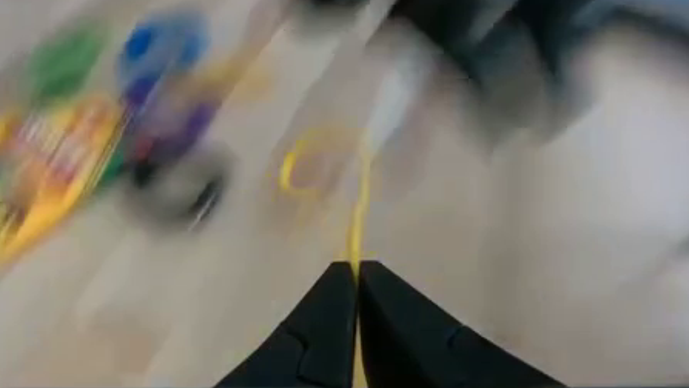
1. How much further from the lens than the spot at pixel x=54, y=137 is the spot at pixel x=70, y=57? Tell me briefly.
Estimated 40 millimeters.
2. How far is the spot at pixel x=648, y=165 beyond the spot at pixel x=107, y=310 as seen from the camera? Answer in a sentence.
The gap is 143 millimeters.
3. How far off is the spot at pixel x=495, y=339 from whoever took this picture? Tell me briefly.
Close to 248 millimeters.
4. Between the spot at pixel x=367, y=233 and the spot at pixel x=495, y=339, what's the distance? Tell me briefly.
approx 82 millimeters
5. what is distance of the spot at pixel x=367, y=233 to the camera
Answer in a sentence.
It's about 269 millimeters away.
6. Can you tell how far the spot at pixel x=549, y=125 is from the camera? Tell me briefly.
361 millimeters.
